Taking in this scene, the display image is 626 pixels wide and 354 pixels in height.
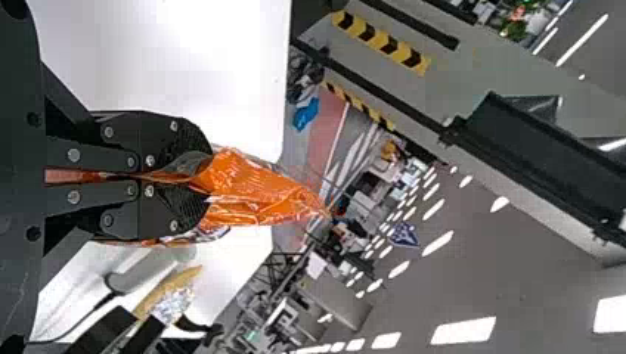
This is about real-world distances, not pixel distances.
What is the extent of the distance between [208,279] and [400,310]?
5.95 m

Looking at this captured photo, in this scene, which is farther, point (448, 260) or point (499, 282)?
point (448, 260)

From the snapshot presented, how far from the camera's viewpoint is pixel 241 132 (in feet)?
2.08

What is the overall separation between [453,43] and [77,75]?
2127mm

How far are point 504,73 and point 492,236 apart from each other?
3119 mm

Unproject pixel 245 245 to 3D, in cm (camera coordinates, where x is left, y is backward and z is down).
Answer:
(27.2, -129.4, 28.4)

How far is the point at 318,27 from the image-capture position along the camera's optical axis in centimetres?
228.3

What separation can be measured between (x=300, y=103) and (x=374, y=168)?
817.2 centimetres

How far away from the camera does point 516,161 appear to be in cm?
145.1

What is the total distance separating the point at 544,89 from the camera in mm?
2259

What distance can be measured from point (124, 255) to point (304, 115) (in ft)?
8.01

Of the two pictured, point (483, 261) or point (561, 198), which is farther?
point (483, 261)

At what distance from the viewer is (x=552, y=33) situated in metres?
8.76

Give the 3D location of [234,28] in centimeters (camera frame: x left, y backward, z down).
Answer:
(10.9, -43.8, -20.2)

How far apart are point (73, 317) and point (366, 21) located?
2.41 m

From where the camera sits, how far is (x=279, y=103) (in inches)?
27.82

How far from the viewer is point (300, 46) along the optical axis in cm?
169.5

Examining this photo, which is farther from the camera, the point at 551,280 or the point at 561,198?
the point at 551,280

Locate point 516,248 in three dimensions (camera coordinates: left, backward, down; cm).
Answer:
(-243.1, -380.9, 87.7)

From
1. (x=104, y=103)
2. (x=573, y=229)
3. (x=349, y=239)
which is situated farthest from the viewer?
(x=349, y=239)

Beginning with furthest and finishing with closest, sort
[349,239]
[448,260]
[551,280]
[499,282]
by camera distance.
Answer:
[349,239] > [448,260] > [499,282] > [551,280]

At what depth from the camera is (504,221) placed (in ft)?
15.14

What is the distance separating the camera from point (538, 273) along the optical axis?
309.4cm
